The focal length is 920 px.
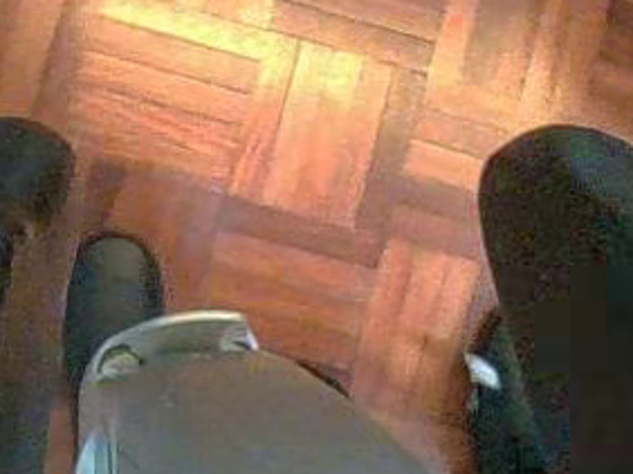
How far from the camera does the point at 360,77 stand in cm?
66.8

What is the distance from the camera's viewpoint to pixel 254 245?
664 mm

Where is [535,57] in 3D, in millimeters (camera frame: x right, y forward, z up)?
(163, 694, 135)

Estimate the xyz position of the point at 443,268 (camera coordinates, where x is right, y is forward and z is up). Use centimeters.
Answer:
(9.1, 69.4, -2.1)

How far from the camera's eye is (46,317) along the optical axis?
8.5cm

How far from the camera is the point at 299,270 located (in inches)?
26.51

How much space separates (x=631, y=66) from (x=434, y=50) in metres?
0.15

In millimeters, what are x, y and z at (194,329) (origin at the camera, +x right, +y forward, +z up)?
(-55, 416, -41)

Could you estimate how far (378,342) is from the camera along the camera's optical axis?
690mm

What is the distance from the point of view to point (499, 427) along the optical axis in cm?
68.2

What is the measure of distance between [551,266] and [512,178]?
0.040 feet

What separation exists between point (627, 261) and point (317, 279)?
59.7 centimetres

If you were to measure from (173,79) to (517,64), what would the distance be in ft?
0.84

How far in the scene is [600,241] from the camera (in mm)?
85

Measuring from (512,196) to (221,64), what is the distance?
56.3 cm

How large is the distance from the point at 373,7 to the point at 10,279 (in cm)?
62.3

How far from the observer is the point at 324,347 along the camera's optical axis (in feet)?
2.24

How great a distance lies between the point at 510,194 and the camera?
0.10m
